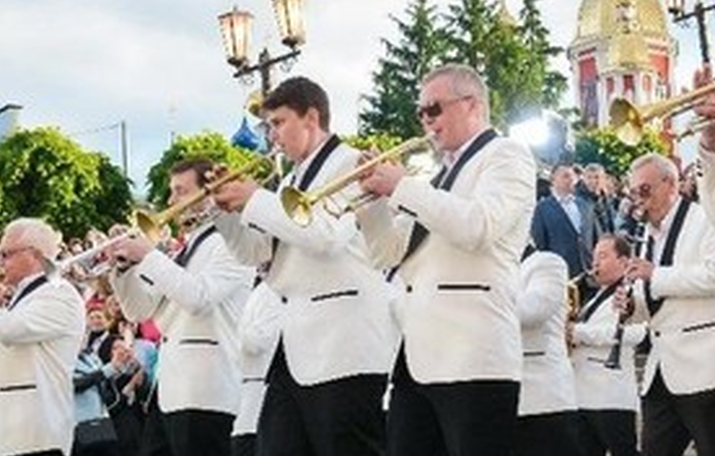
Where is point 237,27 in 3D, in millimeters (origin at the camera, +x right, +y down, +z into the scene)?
(-1533, -2572, 21471)

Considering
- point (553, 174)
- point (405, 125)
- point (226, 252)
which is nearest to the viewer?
point (226, 252)

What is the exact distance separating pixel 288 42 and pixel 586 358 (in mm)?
10585

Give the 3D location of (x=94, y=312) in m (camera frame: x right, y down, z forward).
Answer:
(-2.46, 0.79, 15.94)

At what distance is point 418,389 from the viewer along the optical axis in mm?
6769

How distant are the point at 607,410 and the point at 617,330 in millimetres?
703

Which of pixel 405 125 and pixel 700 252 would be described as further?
pixel 405 125

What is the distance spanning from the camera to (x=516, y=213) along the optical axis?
22.4 feet

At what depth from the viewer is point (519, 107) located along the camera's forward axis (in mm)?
70805

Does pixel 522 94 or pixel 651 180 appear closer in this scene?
pixel 651 180

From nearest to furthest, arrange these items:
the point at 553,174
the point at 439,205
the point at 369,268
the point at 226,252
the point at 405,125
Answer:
the point at 439,205 → the point at 369,268 → the point at 226,252 → the point at 553,174 → the point at 405,125

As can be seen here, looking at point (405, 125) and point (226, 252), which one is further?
point (405, 125)

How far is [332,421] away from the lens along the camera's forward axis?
7518mm

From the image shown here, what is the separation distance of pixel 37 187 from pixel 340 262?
5124 centimetres

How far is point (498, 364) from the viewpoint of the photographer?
6.73 m

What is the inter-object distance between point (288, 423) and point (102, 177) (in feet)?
175

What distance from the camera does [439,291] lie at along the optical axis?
22.5 feet

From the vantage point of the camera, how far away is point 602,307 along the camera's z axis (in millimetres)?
11572

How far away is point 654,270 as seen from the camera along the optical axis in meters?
9.73

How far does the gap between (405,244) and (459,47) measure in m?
67.7

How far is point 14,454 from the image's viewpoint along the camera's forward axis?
371 inches

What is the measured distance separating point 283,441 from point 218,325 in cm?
190

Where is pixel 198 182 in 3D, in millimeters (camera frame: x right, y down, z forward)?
(-860, -247, 9137)
